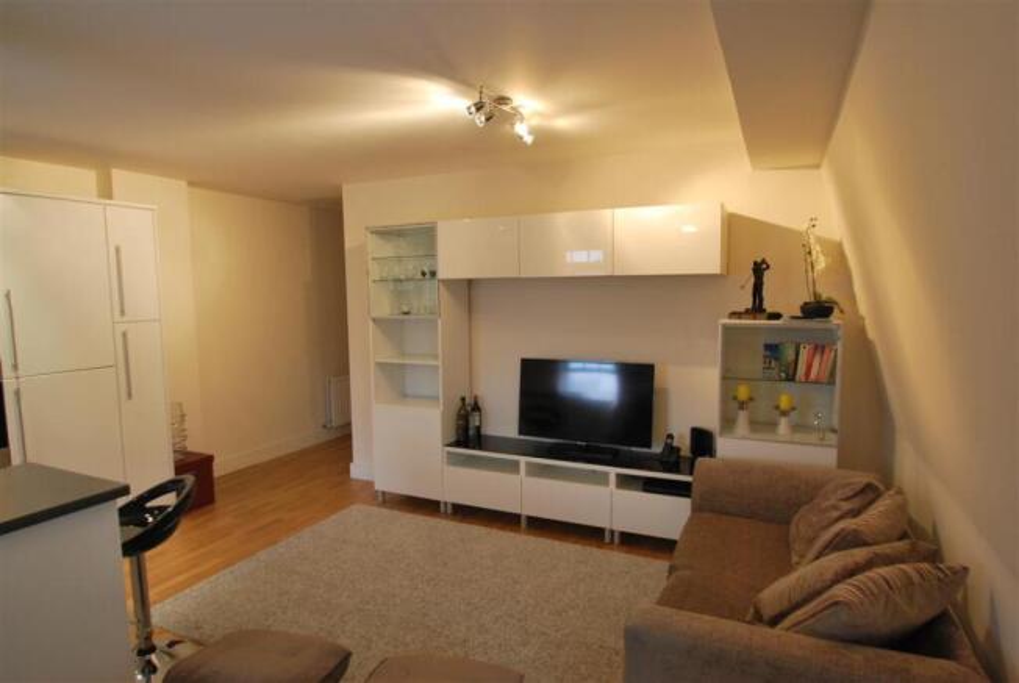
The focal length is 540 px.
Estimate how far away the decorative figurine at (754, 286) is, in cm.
304.1
